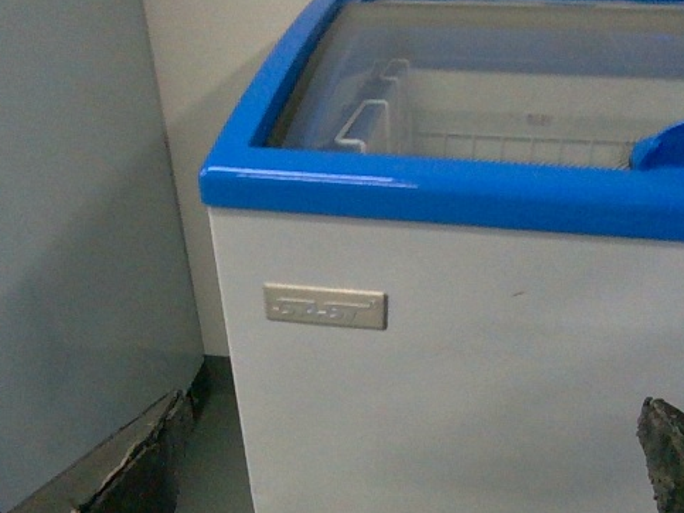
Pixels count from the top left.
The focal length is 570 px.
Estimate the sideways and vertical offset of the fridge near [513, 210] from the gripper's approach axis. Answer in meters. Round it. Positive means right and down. [0.06, 0.03]
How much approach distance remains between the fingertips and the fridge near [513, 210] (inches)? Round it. 7
